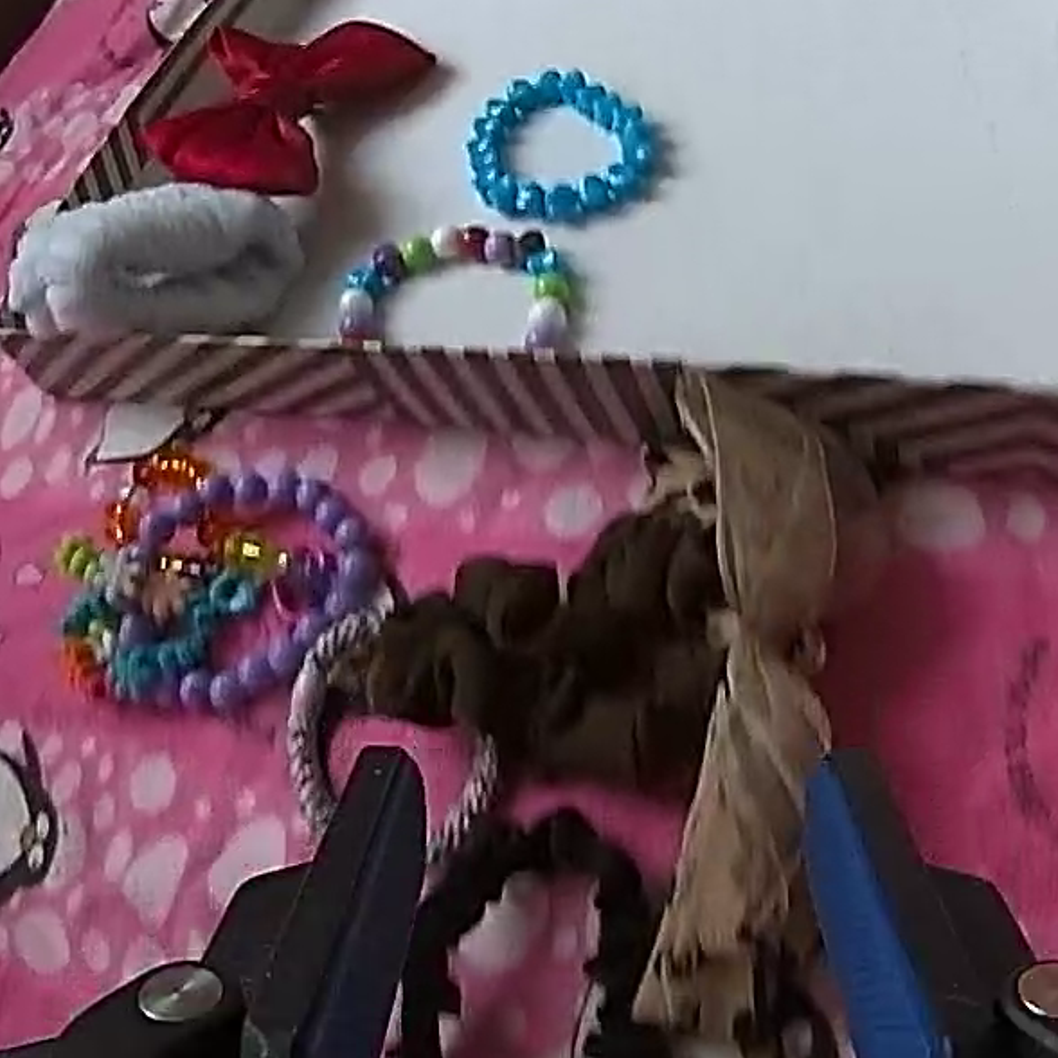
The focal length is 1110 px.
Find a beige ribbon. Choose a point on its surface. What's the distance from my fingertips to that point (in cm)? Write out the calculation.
Where the fingertips would meet: pixel (605, 805), depth ≈ 12.9 cm
Beige ribbon: pixel (771, 484), depth ≈ 20.6 cm
Forward = object depth − fingertip depth = 20.6 − 12.9 = 7.7 cm
Right of the fingertips ≈ 3.1 cm
Down from the fingertips ≈ -3.9 cm
Straight-line distance = √(forward² + right² + down²) = √(7.7² + 3.1² + (-3.9)²) = 9.2 cm
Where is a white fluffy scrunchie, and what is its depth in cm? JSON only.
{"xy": [182, 258], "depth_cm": 29.2}
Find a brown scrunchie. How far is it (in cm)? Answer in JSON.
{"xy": [591, 681], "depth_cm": 21.7}
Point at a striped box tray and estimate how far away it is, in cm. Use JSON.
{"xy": [902, 63], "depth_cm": 30.7}
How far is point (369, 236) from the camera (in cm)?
32.7
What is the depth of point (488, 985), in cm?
20.4
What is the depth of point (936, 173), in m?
0.281
